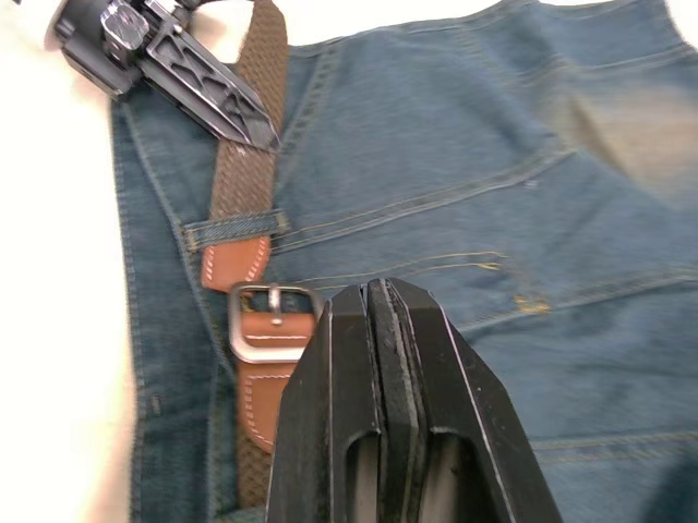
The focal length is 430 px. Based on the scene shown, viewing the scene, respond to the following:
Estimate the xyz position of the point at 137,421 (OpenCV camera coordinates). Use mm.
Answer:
(-91, 70, 183)

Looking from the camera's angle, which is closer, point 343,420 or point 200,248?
point 343,420

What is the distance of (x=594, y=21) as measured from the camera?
1.268 ft

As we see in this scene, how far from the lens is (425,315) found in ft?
0.249

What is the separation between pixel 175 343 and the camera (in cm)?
20.1

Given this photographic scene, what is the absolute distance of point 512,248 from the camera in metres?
0.254

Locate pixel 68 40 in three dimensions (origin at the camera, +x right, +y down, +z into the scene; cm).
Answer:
(-12.7, -9.8, 19.1)

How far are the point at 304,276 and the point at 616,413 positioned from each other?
0.172 m

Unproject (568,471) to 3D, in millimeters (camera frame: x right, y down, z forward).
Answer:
(105, 102, 203)

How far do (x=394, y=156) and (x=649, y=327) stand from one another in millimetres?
174

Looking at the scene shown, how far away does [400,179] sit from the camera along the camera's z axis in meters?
0.261

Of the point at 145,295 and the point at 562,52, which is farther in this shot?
the point at 562,52

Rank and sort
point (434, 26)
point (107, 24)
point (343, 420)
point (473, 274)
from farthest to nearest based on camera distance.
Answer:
point (434, 26) > point (473, 274) > point (107, 24) > point (343, 420)

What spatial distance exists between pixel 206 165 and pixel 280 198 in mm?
43

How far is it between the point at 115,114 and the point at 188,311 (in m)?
0.116

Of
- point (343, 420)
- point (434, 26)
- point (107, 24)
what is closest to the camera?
point (343, 420)

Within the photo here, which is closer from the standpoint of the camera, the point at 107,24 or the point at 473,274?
the point at 107,24

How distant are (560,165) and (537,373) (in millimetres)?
153

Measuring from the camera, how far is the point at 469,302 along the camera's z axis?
231mm

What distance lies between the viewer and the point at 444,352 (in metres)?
0.068

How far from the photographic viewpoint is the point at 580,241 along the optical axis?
0.878 ft

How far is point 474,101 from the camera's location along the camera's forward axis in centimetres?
30.7

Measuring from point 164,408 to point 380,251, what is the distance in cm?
13.0
